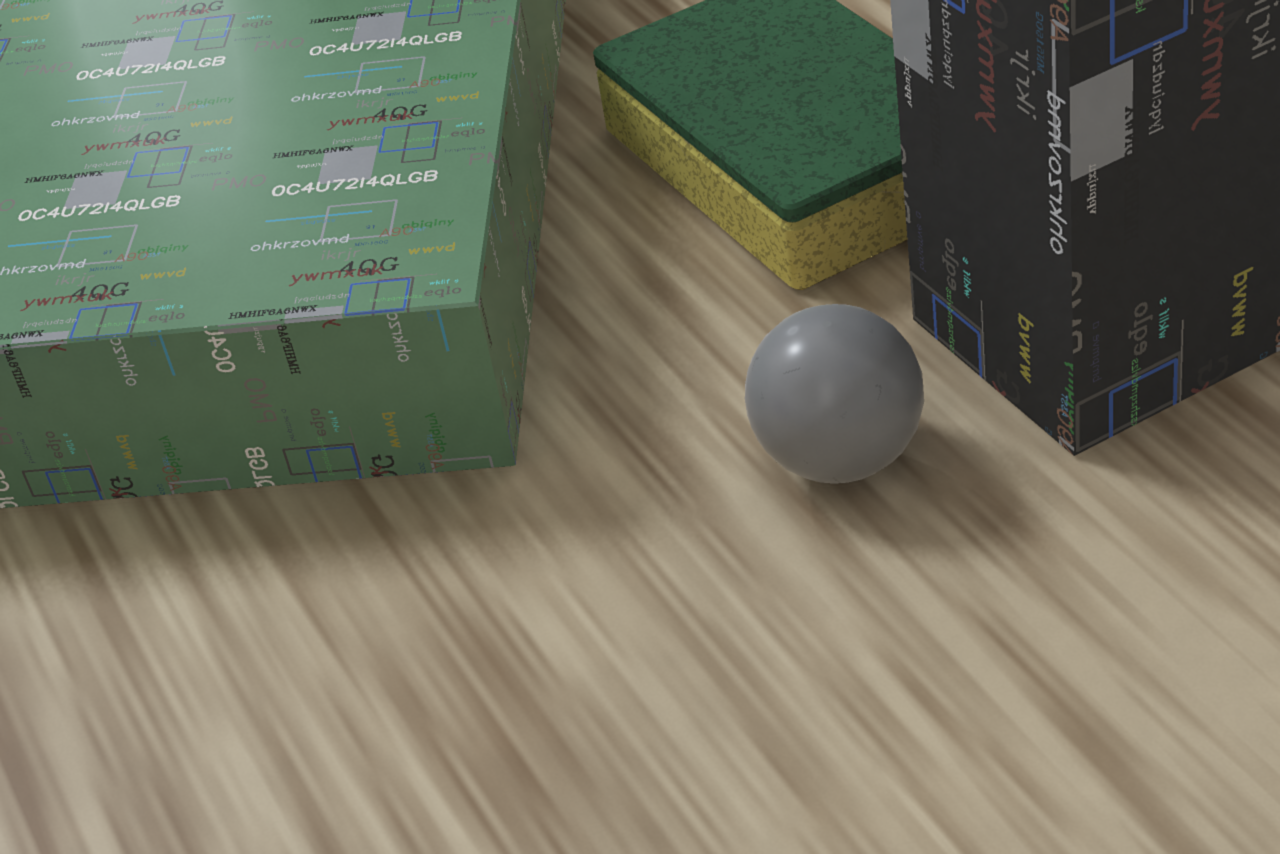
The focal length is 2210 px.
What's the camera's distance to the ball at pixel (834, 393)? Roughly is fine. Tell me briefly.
Depth: 507 millimeters.
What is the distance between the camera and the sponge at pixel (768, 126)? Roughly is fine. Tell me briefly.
Somewhere near 604 millimeters.
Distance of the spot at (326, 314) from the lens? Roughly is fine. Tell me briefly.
Maybe 527 millimeters.
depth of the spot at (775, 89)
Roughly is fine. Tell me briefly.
About 618 millimeters from the camera.
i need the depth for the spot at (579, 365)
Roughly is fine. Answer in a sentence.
It's about 584 millimeters away.
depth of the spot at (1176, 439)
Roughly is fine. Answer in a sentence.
The spot at (1176, 439) sits about 531 millimeters away.
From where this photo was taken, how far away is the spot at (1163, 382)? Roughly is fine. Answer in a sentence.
It's roughly 533 millimeters from the lens.
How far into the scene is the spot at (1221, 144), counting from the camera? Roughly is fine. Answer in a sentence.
That's 497 millimeters.
